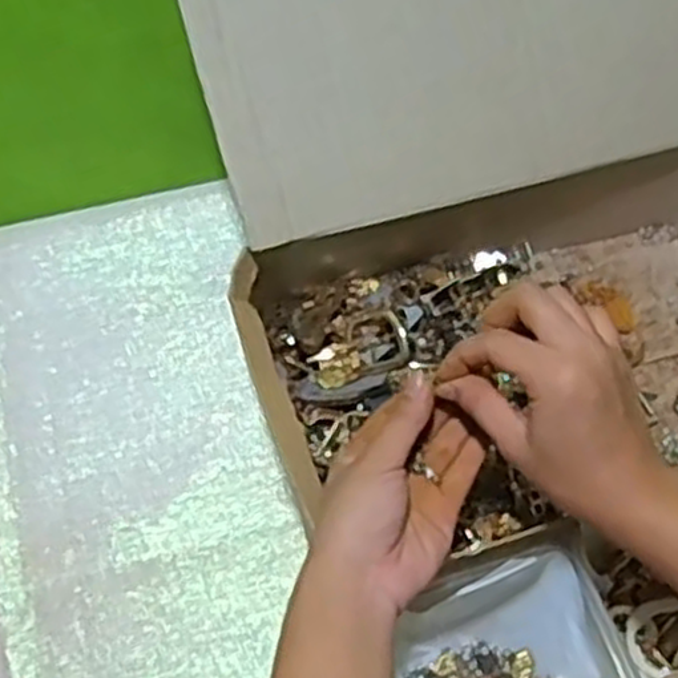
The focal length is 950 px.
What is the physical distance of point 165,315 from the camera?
0.69 metres

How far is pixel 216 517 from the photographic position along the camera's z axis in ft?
2.00

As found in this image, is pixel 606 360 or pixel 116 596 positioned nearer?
pixel 606 360

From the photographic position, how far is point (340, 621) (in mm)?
403

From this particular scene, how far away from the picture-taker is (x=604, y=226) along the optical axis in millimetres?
675

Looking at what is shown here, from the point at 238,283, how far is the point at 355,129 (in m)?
0.12

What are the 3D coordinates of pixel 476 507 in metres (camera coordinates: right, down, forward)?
(0.081, 0.098, 0.548)

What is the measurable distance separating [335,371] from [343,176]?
12.4 centimetres

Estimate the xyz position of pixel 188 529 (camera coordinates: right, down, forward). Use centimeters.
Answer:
(-9.2, 11.9, 60.6)

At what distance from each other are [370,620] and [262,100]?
1.013 ft

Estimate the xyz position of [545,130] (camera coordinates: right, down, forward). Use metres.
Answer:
(0.131, -0.131, 0.592)

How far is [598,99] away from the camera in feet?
1.94

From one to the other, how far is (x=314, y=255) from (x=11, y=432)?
8.94 inches

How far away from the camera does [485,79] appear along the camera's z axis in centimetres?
58.4

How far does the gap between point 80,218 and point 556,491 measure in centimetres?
45.0

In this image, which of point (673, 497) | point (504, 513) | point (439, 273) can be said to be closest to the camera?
point (673, 497)

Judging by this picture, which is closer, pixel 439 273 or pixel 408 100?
pixel 408 100

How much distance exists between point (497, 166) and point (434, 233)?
0.07m

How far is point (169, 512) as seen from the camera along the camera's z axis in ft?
2.01

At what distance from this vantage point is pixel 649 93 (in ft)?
1.94

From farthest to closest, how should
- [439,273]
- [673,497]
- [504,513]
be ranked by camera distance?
[439,273] → [504,513] → [673,497]

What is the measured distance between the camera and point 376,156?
58.2cm

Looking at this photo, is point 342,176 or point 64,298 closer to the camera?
point 342,176
